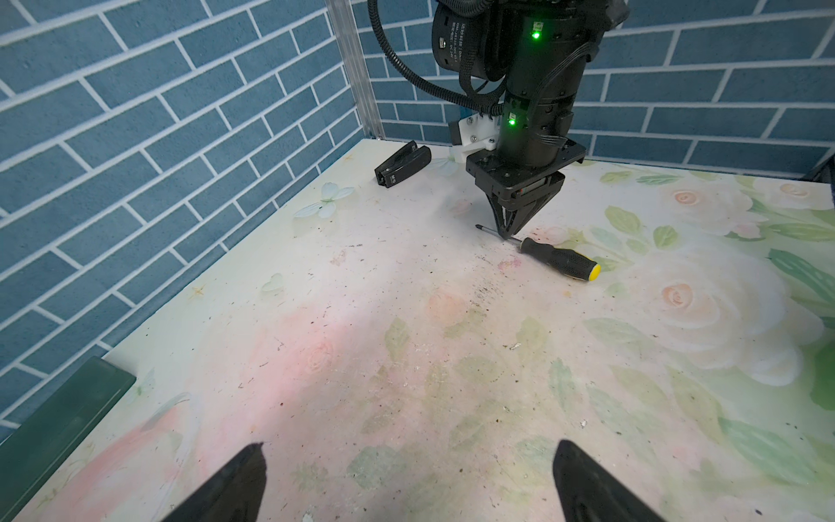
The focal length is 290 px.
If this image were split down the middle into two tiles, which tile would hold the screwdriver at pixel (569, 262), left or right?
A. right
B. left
A
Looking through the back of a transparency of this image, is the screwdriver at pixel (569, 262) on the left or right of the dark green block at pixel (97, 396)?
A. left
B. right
A
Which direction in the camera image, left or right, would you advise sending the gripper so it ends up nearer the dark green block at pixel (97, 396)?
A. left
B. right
A
